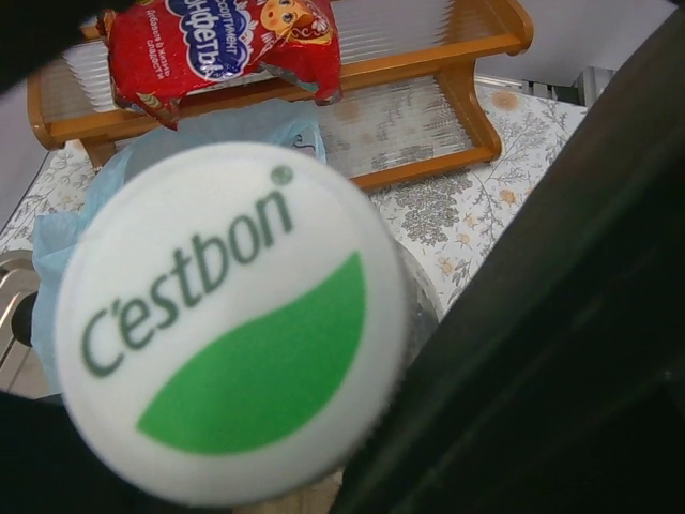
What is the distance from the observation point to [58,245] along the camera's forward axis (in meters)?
0.354

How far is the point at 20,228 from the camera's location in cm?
50.2

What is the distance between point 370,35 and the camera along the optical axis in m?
0.467

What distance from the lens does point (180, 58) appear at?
32.6cm

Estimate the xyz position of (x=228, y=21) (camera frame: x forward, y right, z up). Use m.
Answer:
(0.343, -0.087, 0.197)

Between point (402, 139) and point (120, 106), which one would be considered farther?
point (402, 139)

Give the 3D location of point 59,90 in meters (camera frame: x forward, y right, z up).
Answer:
(0.390, -0.259, 0.160)

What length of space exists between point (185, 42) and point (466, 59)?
284 millimetres

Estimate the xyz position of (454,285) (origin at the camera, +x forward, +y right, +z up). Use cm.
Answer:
(48.7, 14.0, -2.8)

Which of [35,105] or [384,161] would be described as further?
[384,161]

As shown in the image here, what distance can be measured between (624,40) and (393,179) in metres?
0.429

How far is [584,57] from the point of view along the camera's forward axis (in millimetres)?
642

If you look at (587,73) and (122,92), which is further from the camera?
(587,73)

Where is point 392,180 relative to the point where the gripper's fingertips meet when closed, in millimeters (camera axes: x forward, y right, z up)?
(374, 74, 118)

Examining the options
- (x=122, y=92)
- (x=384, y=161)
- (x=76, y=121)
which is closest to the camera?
(x=122, y=92)

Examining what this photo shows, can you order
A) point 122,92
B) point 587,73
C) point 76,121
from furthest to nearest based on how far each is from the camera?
point 587,73 > point 76,121 > point 122,92

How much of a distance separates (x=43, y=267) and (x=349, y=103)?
45.7 cm

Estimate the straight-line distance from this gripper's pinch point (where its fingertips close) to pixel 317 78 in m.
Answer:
0.269

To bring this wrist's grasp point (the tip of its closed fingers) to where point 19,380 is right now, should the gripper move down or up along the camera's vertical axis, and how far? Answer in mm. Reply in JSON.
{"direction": "down", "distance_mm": 104}

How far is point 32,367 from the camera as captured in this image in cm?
42.9

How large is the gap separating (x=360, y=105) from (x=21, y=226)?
0.465 metres

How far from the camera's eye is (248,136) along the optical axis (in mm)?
423

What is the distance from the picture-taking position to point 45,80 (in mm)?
379

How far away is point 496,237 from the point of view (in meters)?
0.519

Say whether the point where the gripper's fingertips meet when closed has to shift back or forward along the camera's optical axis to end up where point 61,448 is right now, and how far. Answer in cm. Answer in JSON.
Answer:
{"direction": "back", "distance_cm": 11.9}

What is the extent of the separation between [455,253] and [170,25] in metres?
0.374

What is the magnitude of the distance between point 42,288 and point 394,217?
37.4 centimetres
